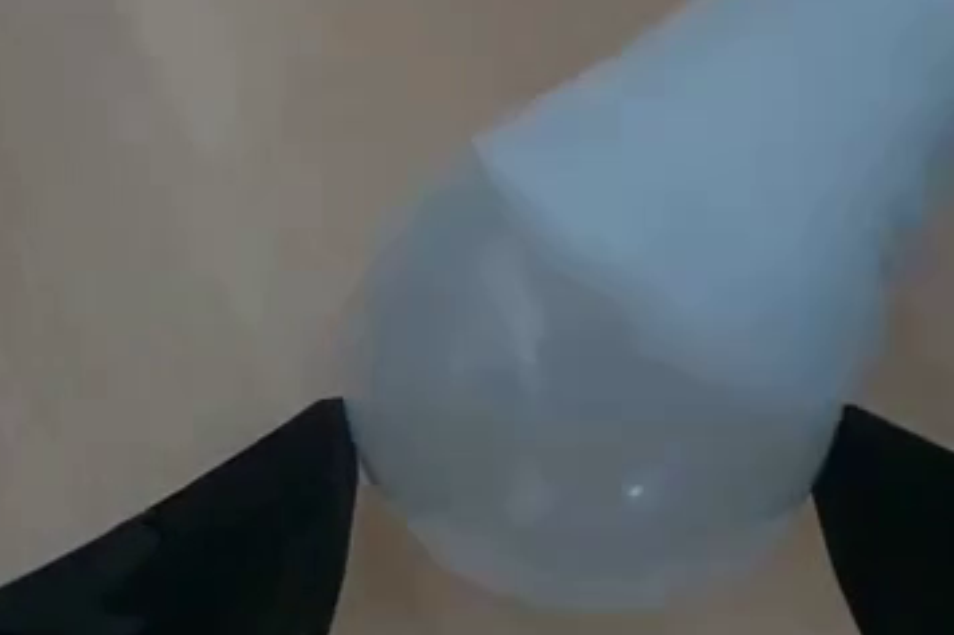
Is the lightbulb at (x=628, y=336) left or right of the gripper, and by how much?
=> 0.8 centimeters to the right.
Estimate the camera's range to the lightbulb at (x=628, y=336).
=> About 12.1 centimeters.
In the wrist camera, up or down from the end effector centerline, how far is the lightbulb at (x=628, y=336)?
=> 0.7 centimeters up.
